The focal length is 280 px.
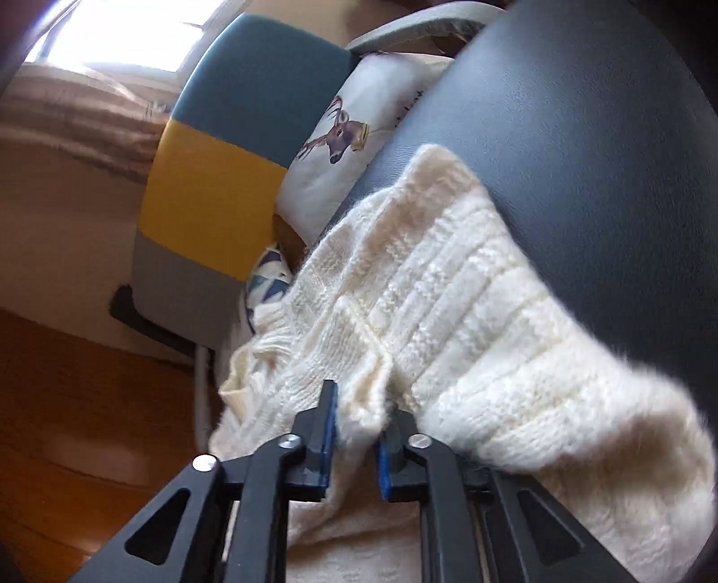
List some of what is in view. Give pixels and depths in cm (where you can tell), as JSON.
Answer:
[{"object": "black leather-look tabletop", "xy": [584, 148]}, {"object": "cream chunky-knit sweater", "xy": [471, 323], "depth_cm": 9.3}]

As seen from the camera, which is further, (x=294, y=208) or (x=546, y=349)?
(x=294, y=208)

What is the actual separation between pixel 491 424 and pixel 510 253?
0.201 feet

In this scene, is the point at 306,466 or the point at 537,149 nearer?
the point at 306,466

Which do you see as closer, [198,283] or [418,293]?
[418,293]

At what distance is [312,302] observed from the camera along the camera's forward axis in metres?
0.20

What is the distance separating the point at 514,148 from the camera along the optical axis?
10.6 centimetres

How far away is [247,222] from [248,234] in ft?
0.13

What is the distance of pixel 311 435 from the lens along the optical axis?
8.2 cm

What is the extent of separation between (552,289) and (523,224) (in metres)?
0.03

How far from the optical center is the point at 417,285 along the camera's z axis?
11.7cm

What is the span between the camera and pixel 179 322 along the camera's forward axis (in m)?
0.95

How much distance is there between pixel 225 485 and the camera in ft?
0.20

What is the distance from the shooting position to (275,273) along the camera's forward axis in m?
0.70

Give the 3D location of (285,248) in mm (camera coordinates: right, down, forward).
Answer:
(-197, -189, 775)

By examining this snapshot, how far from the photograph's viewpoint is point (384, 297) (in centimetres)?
13.2

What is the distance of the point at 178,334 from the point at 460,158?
4.015 ft

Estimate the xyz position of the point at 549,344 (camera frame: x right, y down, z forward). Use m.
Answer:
(0.061, 0.010, 0.070)
